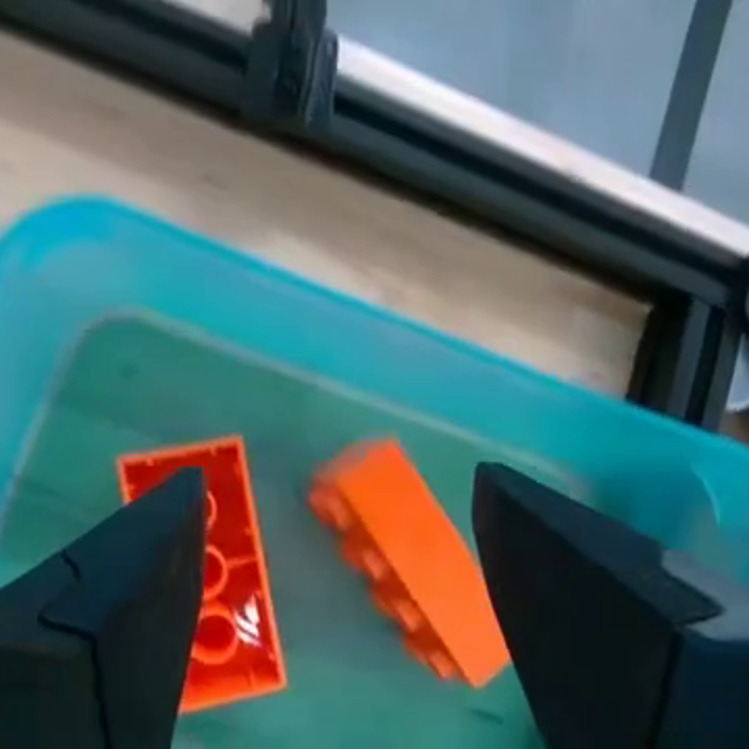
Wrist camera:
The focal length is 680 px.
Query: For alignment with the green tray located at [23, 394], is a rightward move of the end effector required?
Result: no
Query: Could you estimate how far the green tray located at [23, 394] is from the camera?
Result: 183 mm
